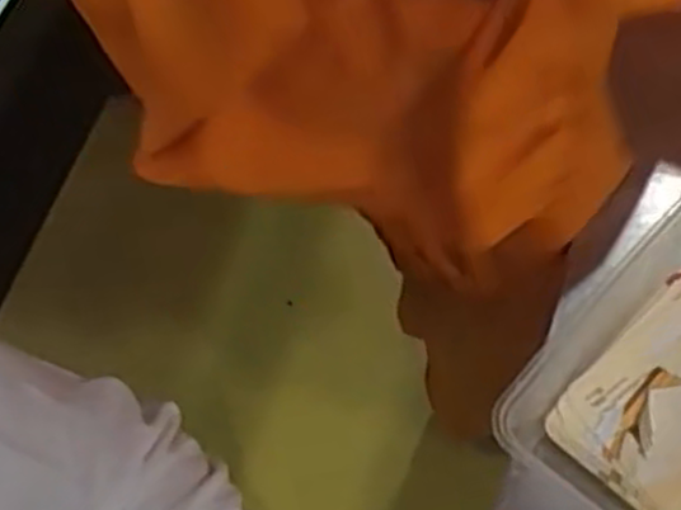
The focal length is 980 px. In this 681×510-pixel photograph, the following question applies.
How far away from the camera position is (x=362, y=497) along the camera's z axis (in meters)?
1.411

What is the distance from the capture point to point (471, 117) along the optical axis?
1.236ft

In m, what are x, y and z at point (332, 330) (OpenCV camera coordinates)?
(-0.009, 0.107, 1.427)

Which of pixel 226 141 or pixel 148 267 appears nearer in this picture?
pixel 226 141

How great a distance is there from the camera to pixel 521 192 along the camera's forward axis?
0.397 meters

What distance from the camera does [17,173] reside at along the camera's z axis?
87.1 cm

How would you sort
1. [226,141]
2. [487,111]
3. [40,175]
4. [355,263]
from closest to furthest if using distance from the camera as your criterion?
[487,111]
[226,141]
[40,175]
[355,263]

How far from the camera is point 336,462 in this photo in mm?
1431

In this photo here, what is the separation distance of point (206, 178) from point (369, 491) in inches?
39.61

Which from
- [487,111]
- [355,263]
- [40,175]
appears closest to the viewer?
[487,111]

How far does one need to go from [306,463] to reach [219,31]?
1.111 meters

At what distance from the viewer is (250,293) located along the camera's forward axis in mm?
1454

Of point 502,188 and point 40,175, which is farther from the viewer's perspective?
point 40,175

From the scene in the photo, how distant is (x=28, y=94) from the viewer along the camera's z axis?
818mm

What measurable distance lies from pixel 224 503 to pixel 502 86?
206 millimetres

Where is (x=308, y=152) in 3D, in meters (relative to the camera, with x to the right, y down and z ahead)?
(-0.013, -0.046, 0.452)

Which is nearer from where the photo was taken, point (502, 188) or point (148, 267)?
point (502, 188)

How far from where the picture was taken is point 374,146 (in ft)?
1.462

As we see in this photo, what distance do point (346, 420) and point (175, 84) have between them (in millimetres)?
1040

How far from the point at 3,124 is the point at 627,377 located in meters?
0.543

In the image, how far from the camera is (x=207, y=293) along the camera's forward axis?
4.817ft

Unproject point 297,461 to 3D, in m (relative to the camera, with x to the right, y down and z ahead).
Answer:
(-0.056, 0.295, 1.447)
